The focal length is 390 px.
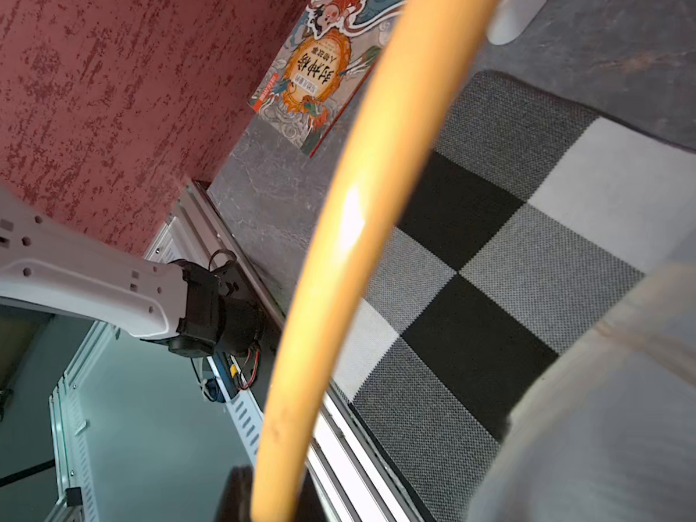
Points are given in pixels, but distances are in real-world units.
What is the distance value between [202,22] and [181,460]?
582mm

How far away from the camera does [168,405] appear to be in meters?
0.543

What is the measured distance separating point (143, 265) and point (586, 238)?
1.122 ft

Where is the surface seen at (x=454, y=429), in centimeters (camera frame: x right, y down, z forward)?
(8.1, 12.7, 34.0)

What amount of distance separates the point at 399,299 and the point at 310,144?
9.24 inches

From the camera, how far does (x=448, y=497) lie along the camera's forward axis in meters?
0.329

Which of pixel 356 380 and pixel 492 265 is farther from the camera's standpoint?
pixel 356 380

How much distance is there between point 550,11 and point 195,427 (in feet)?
1.896

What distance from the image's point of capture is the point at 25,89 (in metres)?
0.440

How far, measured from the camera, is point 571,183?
34.4 centimetres

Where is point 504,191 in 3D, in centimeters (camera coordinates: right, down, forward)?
(12.7, -5.5, 36.9)

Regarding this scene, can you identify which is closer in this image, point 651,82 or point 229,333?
point 651,82

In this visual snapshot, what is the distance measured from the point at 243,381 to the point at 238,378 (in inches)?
0.47

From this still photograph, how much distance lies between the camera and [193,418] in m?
0.507

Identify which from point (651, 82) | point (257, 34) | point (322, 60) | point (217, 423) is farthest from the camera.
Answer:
point (257, 34)

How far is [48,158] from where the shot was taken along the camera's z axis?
1.640 ft

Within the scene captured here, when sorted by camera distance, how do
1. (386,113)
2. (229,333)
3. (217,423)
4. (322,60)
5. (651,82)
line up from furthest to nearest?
(322,60)
(217,423)
(229,333)
(651,82)
(386,113)

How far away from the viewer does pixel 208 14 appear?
0.538 meters

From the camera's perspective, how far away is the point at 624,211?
12.73 inches

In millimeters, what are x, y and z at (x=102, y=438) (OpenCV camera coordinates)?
(-437, 296, 618)

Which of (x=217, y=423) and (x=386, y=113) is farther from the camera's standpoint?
(x=217, y=423)

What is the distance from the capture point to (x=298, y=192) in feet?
1.673

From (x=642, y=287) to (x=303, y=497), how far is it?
30.0 cm
